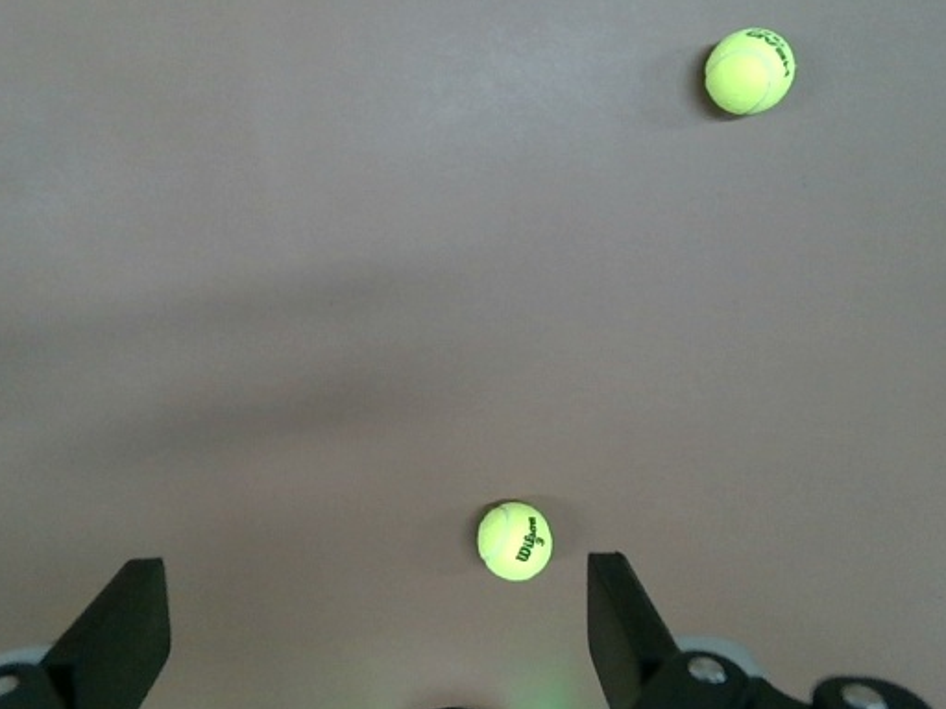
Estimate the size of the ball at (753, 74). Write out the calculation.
True size ≈ 6.5 cm
Opposite edges: (721, 42), (778, 99)
Size in pixels = √((778 − 721)² + (99 − 42)²) = 81 px
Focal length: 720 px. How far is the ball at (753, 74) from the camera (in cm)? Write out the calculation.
Depth = focal length × true size / size in pixels = 720 × 6.5 / 81 = 57.8 cm
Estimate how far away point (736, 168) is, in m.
0.63
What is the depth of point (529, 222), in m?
0.64
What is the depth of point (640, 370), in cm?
66.5
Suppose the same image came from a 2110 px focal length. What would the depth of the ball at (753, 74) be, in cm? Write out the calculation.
Depth = focal length × true size / size in pixels = 2110 × 6.5 / 81 = 169.3 cm
